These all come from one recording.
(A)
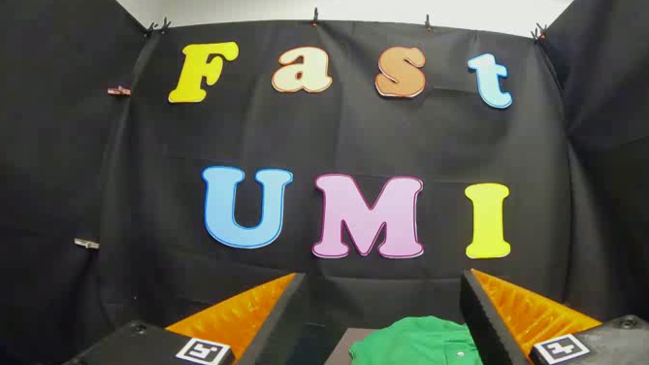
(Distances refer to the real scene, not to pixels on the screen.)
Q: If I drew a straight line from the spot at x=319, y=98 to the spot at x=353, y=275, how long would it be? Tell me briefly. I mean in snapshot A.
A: 71.0cm
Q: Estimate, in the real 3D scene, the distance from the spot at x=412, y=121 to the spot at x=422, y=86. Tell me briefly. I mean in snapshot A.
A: Approximately 17.8cm.
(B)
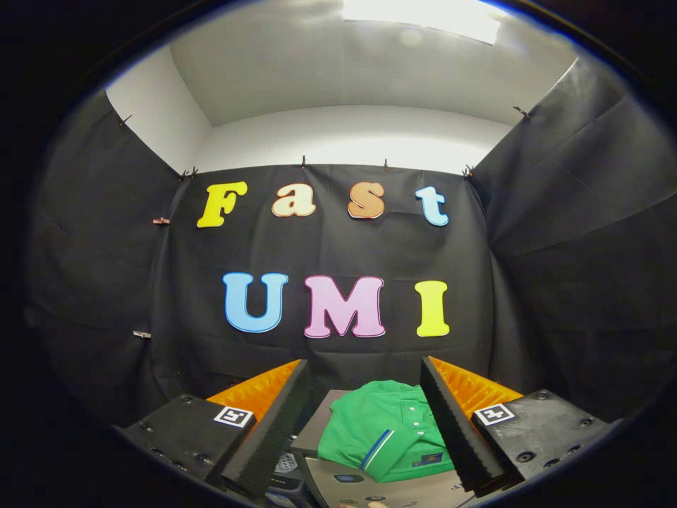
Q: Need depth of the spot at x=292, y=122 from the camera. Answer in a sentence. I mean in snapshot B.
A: It's roughly 188.8cm from the lens.
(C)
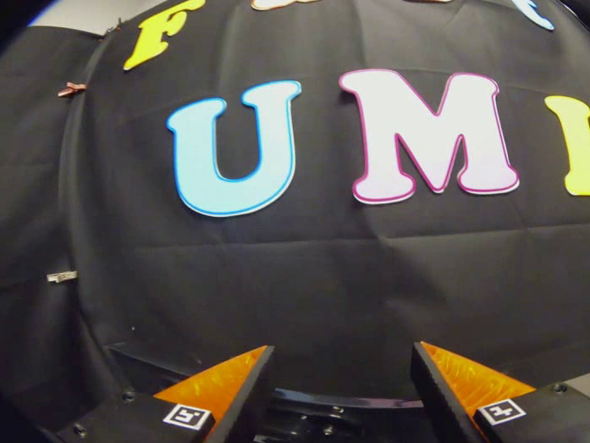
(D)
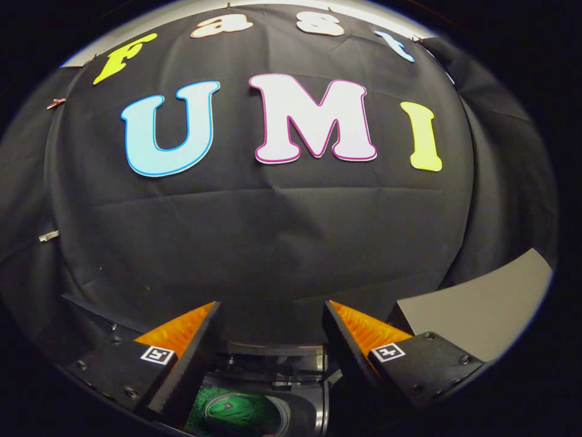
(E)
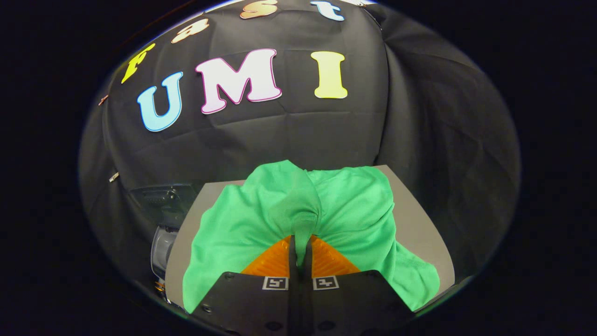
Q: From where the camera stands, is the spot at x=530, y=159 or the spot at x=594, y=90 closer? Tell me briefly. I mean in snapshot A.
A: the spot at x=594, y=90
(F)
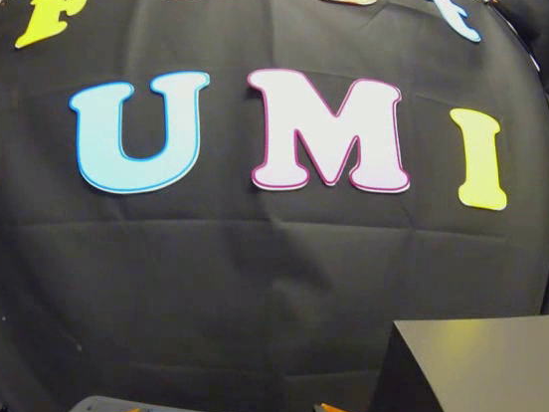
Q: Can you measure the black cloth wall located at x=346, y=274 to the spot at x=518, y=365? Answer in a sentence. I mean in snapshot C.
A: My estimate is 52.1cm.
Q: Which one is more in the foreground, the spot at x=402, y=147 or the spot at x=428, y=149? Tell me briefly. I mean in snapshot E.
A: The spot at x=428, y=149, it seems.
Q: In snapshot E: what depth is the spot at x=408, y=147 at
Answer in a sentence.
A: The depth is 61.7cm.
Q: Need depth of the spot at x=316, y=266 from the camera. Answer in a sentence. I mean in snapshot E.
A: It's roughly 8.7cm from the lens.
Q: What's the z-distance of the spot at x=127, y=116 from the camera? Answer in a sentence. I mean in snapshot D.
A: The camera is 35.4cm from the spot at x=127, y=116.
